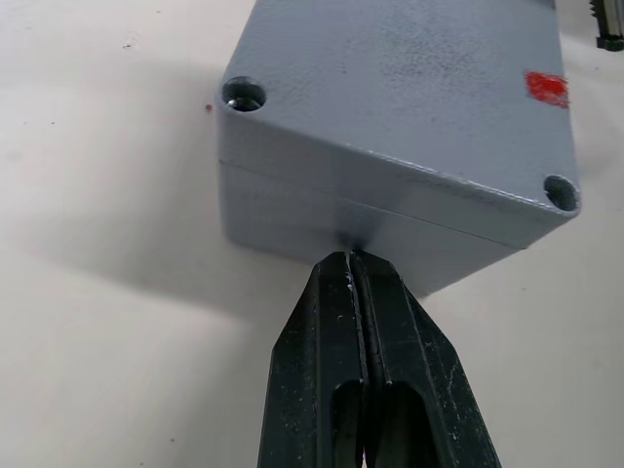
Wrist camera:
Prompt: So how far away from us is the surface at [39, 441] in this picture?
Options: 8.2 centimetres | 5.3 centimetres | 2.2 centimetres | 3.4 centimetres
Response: 8.2 centimetres

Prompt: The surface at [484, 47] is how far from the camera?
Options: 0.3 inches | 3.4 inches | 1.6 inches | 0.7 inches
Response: 3.4 inches

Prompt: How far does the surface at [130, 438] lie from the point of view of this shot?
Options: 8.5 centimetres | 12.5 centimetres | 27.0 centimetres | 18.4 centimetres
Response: 8.5 centimetres

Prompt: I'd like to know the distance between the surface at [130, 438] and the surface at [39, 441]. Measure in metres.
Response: 0.018 metres

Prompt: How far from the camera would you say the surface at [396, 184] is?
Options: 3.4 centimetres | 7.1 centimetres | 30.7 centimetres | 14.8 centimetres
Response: 7.1 centimetres

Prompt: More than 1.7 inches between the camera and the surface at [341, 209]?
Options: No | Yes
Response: Yes

